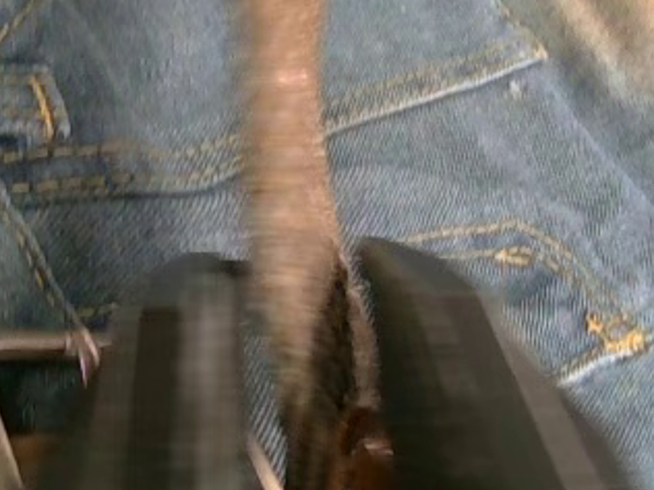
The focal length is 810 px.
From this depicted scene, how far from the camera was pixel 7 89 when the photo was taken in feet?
0.426

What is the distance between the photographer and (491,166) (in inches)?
7.57

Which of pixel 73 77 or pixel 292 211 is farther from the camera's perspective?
pixel 73 77

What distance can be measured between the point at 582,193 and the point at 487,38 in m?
0.052

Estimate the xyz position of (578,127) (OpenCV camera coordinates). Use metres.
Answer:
(0.068, -0.032, 0.225)

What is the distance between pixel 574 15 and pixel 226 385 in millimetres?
207

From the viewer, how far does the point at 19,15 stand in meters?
0.142

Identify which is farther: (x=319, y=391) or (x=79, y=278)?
(x=79, y=278)

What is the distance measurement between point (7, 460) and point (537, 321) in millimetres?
114

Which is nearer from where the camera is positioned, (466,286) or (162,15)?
(466,286)

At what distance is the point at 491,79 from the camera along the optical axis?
0.217m

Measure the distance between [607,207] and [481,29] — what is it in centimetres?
6.0

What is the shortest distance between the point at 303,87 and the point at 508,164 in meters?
0.107

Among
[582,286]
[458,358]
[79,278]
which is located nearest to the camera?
[458,358]

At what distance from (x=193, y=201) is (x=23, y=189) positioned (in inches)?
1.20

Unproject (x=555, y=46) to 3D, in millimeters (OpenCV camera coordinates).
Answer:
(66, -58, 241)

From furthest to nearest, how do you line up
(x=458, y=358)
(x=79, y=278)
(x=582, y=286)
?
(x=582, y=286) → (x=79, y=278) → (x=458, y=358)

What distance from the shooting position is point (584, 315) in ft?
0.593

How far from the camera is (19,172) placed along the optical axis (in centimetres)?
12.7

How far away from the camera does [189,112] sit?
0.153 m

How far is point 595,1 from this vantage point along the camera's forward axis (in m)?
0.245

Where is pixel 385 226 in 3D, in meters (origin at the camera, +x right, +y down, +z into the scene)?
(0.012, -0.004, 0.164)

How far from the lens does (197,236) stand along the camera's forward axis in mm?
141
